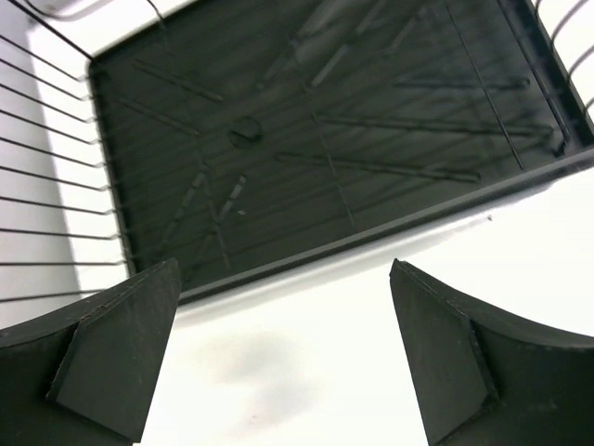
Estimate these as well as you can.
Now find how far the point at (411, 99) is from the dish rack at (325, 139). 8.8 cm
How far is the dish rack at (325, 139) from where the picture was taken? 35.4 cm
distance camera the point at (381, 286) 34.0 cm
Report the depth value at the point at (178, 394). 38.8 cm
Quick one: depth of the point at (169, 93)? 40.6 cm
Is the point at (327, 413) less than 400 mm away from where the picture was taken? yes
